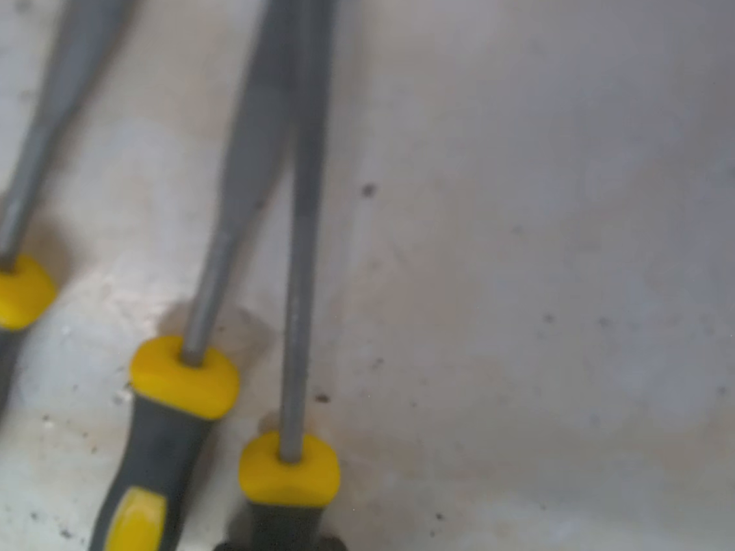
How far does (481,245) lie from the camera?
0.07 meters

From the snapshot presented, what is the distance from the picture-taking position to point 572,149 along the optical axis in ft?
0.21

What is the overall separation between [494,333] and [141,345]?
55 millimetres

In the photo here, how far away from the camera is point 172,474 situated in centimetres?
6.6

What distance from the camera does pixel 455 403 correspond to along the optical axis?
7.7 centimetres

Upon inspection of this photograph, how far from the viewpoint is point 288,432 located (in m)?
0.07

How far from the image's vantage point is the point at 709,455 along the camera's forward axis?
85mm

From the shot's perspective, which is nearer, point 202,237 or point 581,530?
point 202,237

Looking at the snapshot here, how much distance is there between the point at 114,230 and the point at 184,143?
17mm

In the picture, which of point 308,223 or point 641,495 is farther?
point 641,495

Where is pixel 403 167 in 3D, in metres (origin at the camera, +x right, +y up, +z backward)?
(0.004, 0.013, -0.061)

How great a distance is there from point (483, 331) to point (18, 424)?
0.278ft

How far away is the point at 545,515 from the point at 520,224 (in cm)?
5.5

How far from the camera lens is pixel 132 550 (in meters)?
0.07

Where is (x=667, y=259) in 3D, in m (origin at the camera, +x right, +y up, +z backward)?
(0.040, 0.002, -0.070)

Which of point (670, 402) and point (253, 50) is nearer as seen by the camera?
point (253, 50)

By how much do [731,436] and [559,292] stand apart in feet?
0.13

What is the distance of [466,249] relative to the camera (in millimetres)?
66

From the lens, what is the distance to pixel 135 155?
0.06 m

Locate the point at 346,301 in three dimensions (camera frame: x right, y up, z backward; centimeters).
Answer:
(-0.4, -0.4, -6.7)
